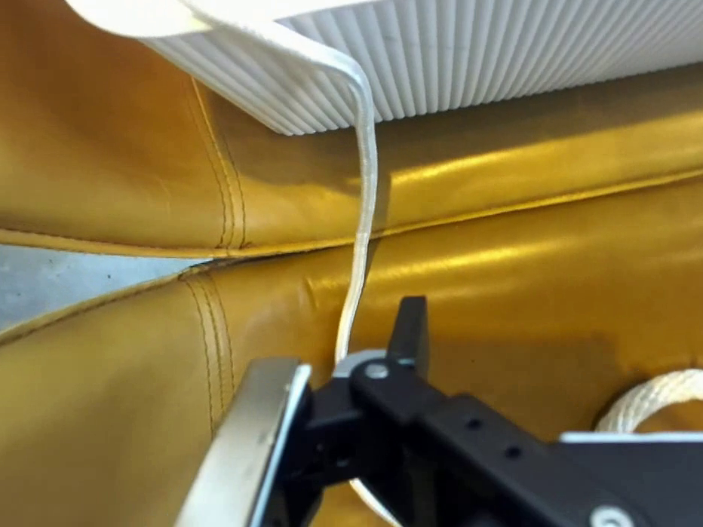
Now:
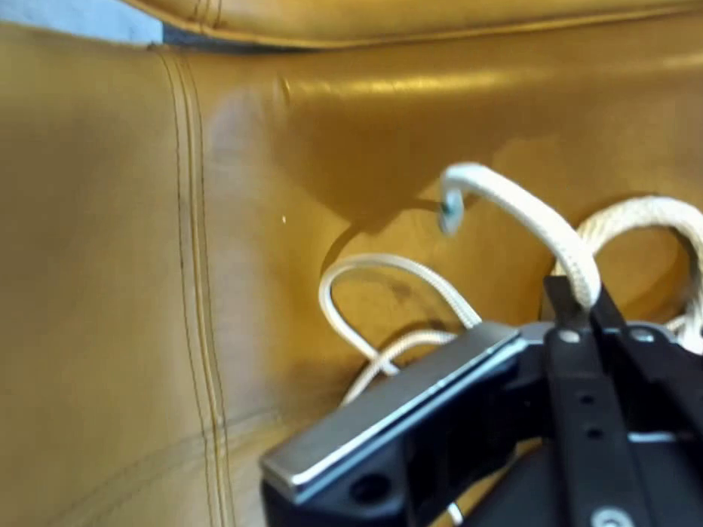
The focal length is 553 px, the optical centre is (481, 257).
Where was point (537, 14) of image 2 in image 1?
[559, 191]
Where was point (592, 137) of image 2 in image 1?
[622, 308]
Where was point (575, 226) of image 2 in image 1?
[608, 407]
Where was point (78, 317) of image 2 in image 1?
out of view
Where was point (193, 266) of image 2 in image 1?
hidden
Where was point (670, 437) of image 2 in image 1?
on the gripper
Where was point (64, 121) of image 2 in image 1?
[92, 402]
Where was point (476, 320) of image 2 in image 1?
hidden
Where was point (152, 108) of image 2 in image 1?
[180, 347]
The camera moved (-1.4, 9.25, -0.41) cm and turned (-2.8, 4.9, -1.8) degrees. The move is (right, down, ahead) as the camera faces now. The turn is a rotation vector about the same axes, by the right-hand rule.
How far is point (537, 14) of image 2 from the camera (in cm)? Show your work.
Match in image 1: (559, 191)
Lens distortion: small
Corrected for the turn = (559, 191) rotated by (2.8, -4.9, 1.8) degrees = (514, 166)
Parallax in y = 166 − 14 = 152 px
Pixels from centre = 166 − 257 = -91 px
Depth = (focal length × move down − pixels from centre × move ahead) ÷ parallax = (553 × 9.25 − (-91) × (-0.41)) ÷ 152 = (5115.25 − 37.31) ÷ 152 = 5077.94 ÷ 152 = 33.4 cm
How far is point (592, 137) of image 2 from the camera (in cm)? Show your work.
Match in image 1: (622, 308)
Lens distortion: small
Corrected for the turn = (622, 308) rotated by (2.8, -4.9, 1.8) degrees = (571, 284)
Parallax in y = 284 − 137 = 147 px
Pixels from centre = 284 − 257 = 27 px
Depth = (focal length × move down − pixels from centre × move ahead) ÷ parallax = (553 × 9.25 − 27 × (-0.41)) ÷ 147 = (5115.25 − (-11.07)) ÷ 147 = 5126.32 ÷ 147 = 34.9 cm
